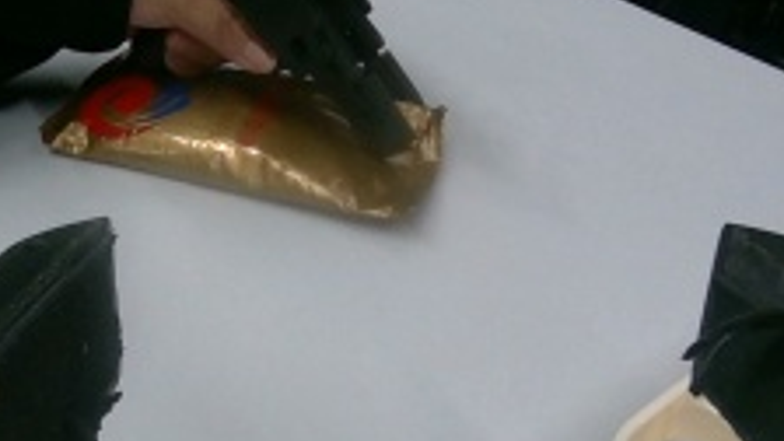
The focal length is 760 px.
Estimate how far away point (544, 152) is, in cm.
41.6
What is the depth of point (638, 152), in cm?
42.0
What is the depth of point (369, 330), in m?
0.31
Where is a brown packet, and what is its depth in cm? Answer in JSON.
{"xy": [232, 131], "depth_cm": 37.9}
